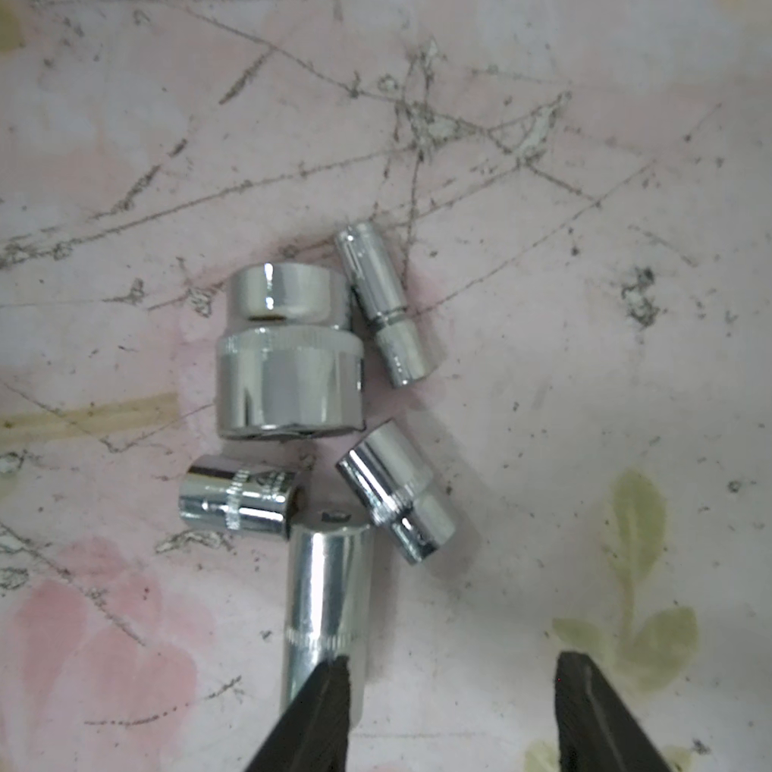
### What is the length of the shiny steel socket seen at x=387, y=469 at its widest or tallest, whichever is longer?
0.028 m

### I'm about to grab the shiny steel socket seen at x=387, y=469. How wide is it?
0.017 m

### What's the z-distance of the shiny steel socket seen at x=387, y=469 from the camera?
0.114 m

